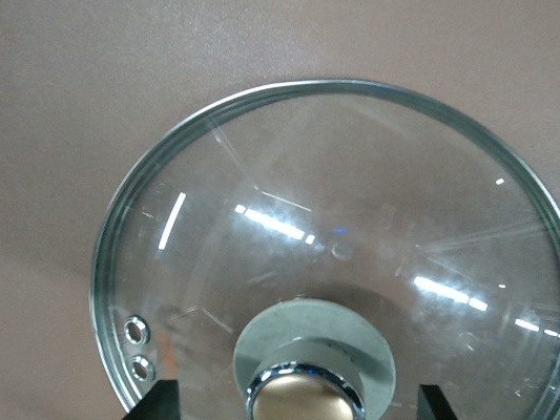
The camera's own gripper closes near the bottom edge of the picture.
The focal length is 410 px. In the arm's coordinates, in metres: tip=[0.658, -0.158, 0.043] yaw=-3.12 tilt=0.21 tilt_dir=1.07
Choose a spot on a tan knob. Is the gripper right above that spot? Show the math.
Tan knob: at (306, 411)
Where the gripper would land: (299, 406)
Gap right in the picture ≈ 0.005 m
Gap up in the picture ≈ 0.008 m
Picture right, in the arm's axes = (cos(yaw), sin(yaw)) = (cos(-3.12), sin(-3.12)) = (-1.000, -0.022)
Picture up, in the arm's axes = (-sin(yaw), cos(yaw)) = (0.022, -1.000)
Move = gap right · picture right + gap up · picture up = 0.005 · (-1.000, -0.022) + 0.008 · (0.022, -1.000) = (-0.005, -0.008) m
New position = tip + move = (0.658, -0.158) + (-0.005, -0.008) = (0.653, -0.166) m
Distance to move = √((-0.005)² + (-0.008)²) = 0.009 m
Lined up (within 0.02 m)? 0.009 < 0.02, so yes
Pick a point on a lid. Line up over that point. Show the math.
Lid: at (343, 228)
Where the gripper would land: (299, 406)
Gap right in the picture ≈ 0.015 m
Gap up in the picture ≈ 0.064 m
Picture right, in the arm's axes = (cos(yaw), sin(yaw)) = (cos(-3.12), sin(-3.12)) = (-1.000, -0.022)
Picture up, in the arm's axes = (-sin(yaw), cos(yaw)) = (0.022, -1.000)
Move = gap right · picture right + gap up · picture up = 0.015 · (-1.000, -0.022) + 0.064 · (0.022, -1.000) = (-0.014, -0.064) m
New position = tip + move = (0.658, -0.158) + (-0.014, -0.064) = (0.644, -0.222) m
Distance to move = √((-0.014)² + (-0.064)²) = 0.066 m
Lined up already (within 0.02 m)? 0.066 ≥ 0.02, so no
